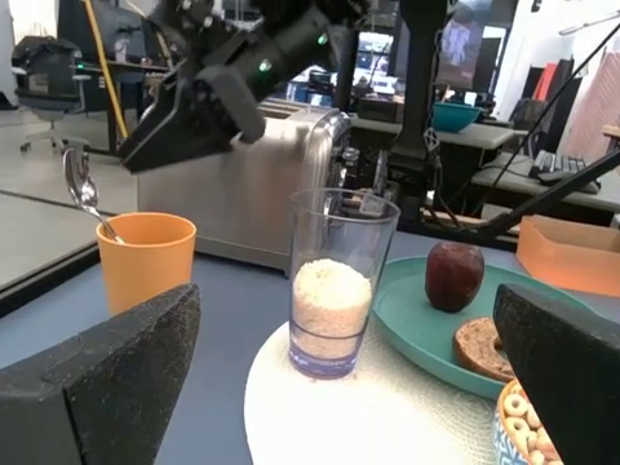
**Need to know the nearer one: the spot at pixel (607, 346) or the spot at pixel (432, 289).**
The spot at pixel (607, 346)

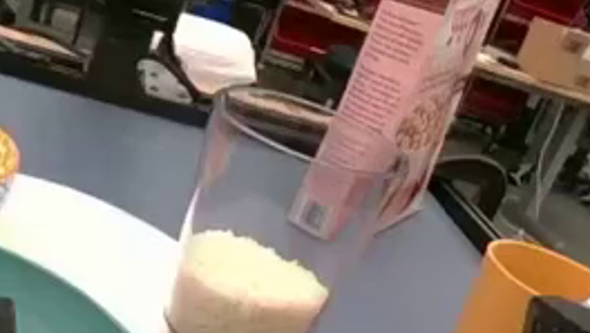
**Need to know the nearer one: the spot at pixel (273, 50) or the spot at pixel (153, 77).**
The spot at pixel (153, 77)

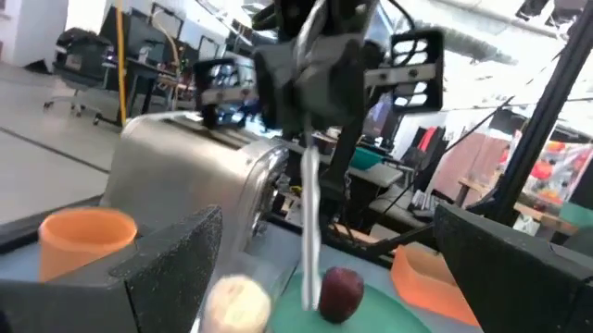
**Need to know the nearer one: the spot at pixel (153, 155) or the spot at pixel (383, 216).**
The spot at pixel (153, 155)

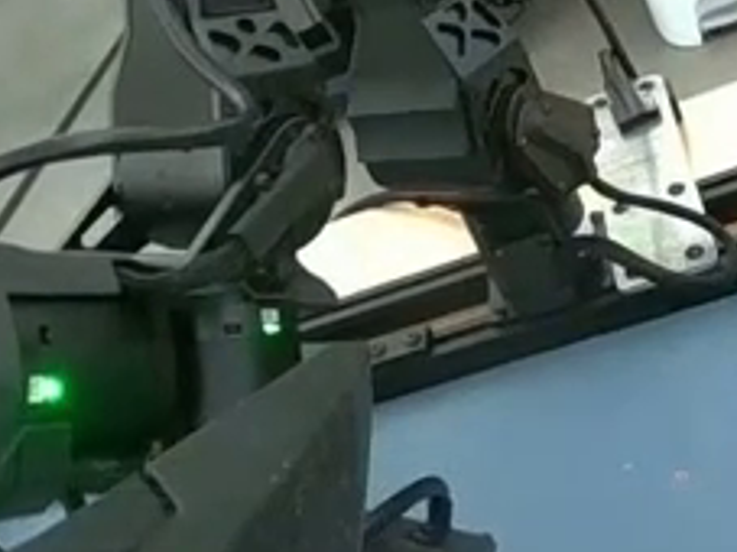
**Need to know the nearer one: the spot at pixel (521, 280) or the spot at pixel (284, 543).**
The spot at pixel (284, 543)

